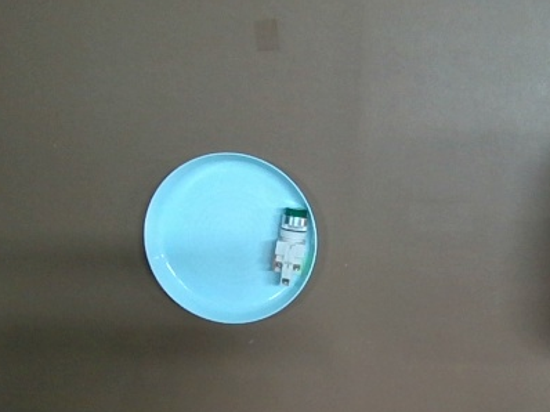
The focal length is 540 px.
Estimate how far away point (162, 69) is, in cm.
54.9
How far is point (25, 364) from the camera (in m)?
0.621
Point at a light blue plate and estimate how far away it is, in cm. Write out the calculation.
Position in the image: (214, 214)
Edges: (144, 237), (315, 237)
Size in the image = 315 - 144 = 171 px
Real size: about 18.5 cm
Distance = focal length * real size / size in the image = 540 * 18.5 / 171 = 58.4 cm
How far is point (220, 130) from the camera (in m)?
0.563
